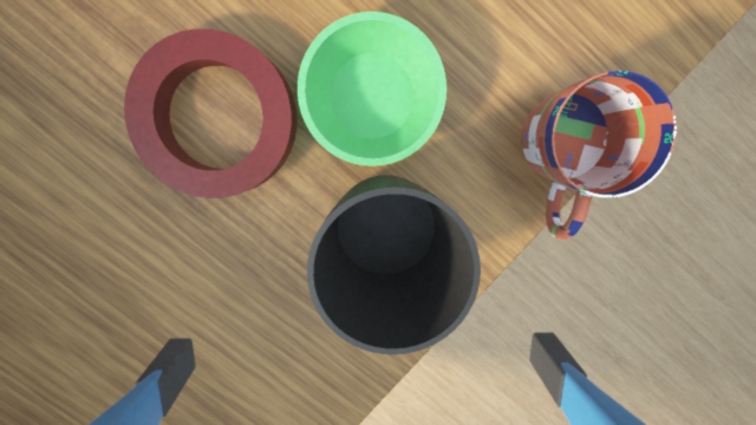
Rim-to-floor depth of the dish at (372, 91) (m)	0.032
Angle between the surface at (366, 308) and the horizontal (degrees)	89
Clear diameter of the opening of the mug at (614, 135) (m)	0.074
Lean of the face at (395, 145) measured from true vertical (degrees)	23
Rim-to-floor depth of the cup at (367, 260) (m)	0.116
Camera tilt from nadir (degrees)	10
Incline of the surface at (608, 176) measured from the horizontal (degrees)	85
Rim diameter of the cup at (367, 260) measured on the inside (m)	0.081
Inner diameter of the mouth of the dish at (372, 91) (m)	0.089
